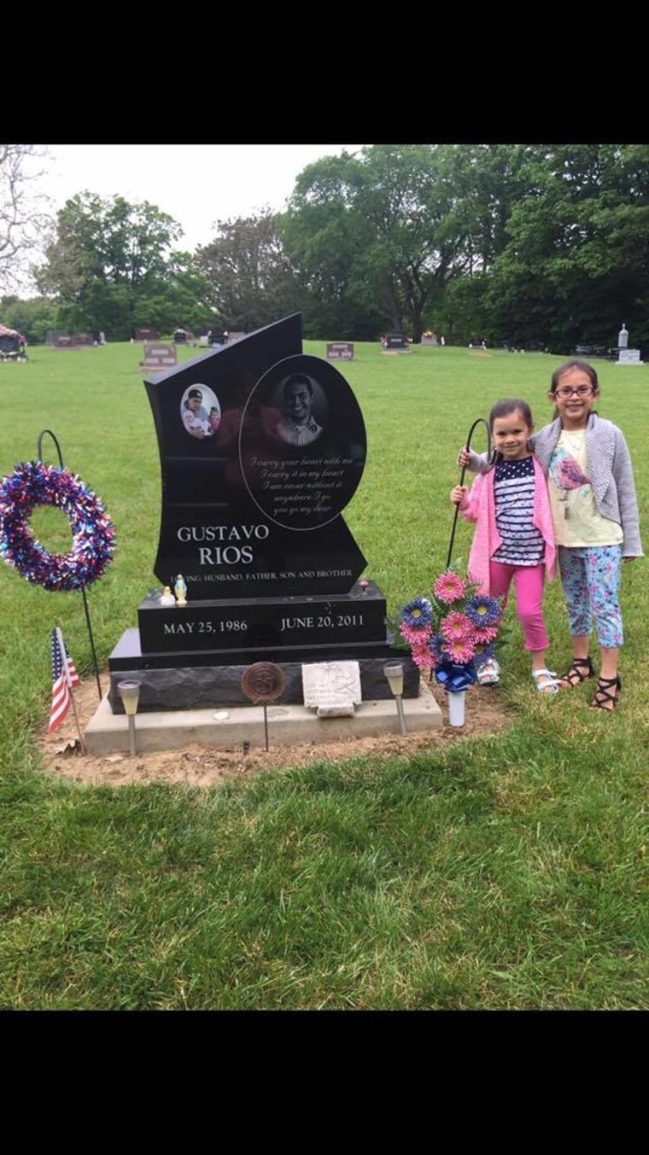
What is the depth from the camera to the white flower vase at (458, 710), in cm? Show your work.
Edge pixels: (457, 691), (457, 728)
Physical size across the view ≈ 18.3 cm
Apparent size = 728 - 691 = 37 px
Focal length ≈ 730 px
Distance from the camera = focal length × physical size / apparent size = 730 × 18.3 / 37 = 361.1 cm
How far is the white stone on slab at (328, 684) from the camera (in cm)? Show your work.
Edge pixels: (302, 684), (361, 684)
Physical size across the view ≈ 29.1 cm
Apparent size = 361 - 302 = 59 px
Distance from the camera = focal length × physical size / apparent size = 730 × 29.1 / 59 = 360.1 cm
